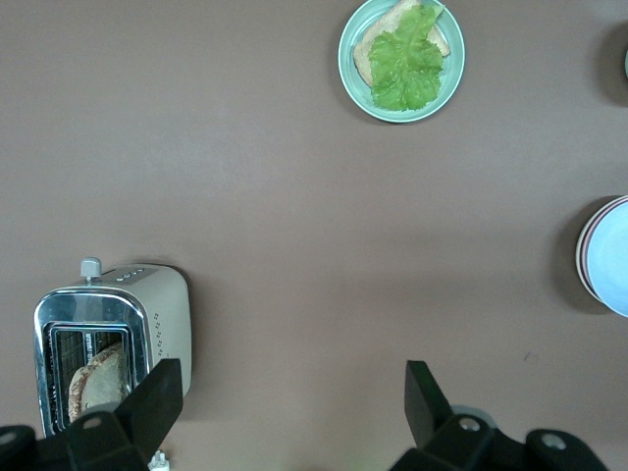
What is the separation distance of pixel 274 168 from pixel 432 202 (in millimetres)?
270

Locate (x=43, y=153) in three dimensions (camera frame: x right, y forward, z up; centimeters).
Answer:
(-45.6, 62.8, 14.4)

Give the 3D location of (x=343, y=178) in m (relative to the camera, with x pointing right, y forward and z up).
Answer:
(0.045, 0.634, 0.103)

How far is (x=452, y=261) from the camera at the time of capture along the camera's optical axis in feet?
2.136

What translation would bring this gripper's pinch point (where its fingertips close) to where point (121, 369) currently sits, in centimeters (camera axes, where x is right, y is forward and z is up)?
(-25.2, 34.2, -11.2)

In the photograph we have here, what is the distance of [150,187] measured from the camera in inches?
25.05

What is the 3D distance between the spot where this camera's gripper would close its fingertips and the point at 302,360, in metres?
0.534

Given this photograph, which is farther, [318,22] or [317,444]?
[317,444]

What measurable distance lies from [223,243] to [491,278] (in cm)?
46.5

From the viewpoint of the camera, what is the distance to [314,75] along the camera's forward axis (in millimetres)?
612

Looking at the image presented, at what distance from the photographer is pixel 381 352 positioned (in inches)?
26.48

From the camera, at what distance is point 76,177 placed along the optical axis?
2.079 feet

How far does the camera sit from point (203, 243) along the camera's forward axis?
649 mm

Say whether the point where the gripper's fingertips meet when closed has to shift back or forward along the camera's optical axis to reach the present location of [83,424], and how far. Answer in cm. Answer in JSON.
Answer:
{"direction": "back", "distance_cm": 5.9}

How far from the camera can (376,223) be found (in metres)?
0.643

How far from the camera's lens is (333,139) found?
0.625 metres

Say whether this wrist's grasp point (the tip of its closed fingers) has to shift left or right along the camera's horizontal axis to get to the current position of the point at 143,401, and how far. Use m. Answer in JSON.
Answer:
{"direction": "left", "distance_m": 0.045}

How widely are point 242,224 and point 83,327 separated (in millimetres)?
274

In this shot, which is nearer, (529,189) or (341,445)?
(529,189)

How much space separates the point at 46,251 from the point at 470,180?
73.3cm

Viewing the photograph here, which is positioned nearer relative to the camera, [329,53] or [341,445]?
[329,53]

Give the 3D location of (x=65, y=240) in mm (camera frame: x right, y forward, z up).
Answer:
(-433, 648, -2)

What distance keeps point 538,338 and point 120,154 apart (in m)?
0.787

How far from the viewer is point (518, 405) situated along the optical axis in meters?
0.685

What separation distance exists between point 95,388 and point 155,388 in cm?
42.9
